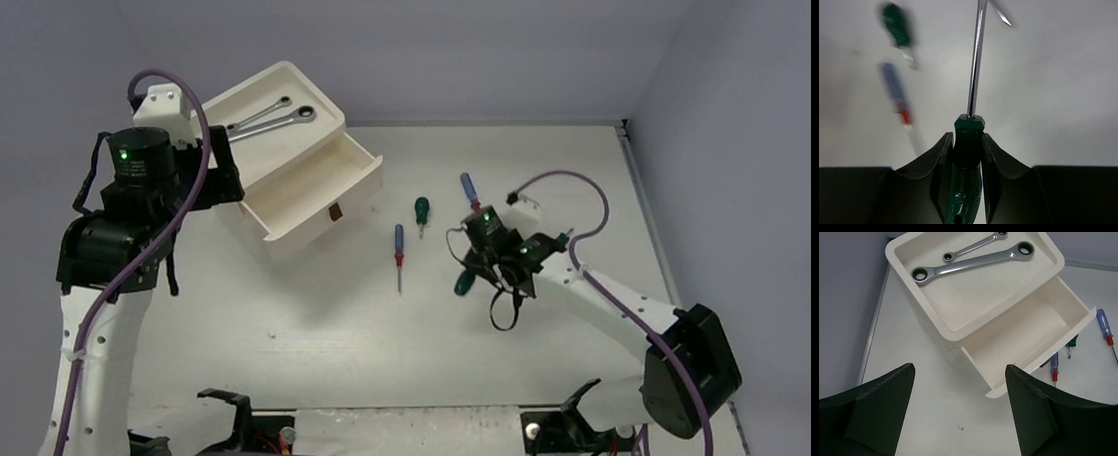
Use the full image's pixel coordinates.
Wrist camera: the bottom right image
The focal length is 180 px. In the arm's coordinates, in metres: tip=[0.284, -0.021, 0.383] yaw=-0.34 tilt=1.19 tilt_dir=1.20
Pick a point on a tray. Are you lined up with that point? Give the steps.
Tray: pixel (982, 297)
Going straight down, the gripper lands at: (955, 393)
Offset right in the image ≈ 0.041 m
Offset up in the image ≈ 0.147 m
Image right, in the arm's axes = (cos(yaw), sin(yaw)) = (cos(-0.34), sin(-0.34)) = (0.943, -0.333)
Image up, in the arm's axes = (-sin(yaw), cos(yaw)) = (0.333, 0.943)
Move = offset right × image right + offset up × image up = 0.041 × (0.943, -0.333) + 0.147 × (0.333, 0.943) = (0.088, 0.125) m
Goal = tip + move = (0.284, -0.021) + (0.088, 0.125) = (0.372, 0.104) m
Distance to move = √(0.088² + 0.125²) = 0.153 m
Lined up (within 0.02 m)? 0.153 ≥ 0.02, so no
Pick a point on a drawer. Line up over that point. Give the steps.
Drawer: pixel (1029, 334)
Going straight down, the gripper lands at: (955, 393)
Offset right in the image ≈ 0.151 m
Offset up in the image ≈ 0.111 m
Image right, in the arm's axes = (cos(yaw), sin(yaw)) = (cos(-0.34), sin(-0.34)) = (0.943, -0.333)
Image up, in the arm's axes = (-sin(yaw), cos(yaw)) = (0.333, 0.943)
Move = offset right × image right + offset up × image up = 0.151 × (0.943, -0.333) + 0.111 × (0.333, 0.943) = (0.179, 0.054) m
Goal = tip + move = (0.284, -0.021) + (0.179, 0.054) = (0.463, 0.033) m
Distance to move = √(0.179² + 0.054²) = 0.187 m
Lined up before moving (within 0.02 m)? 0.187 ≥ 0.02, so no
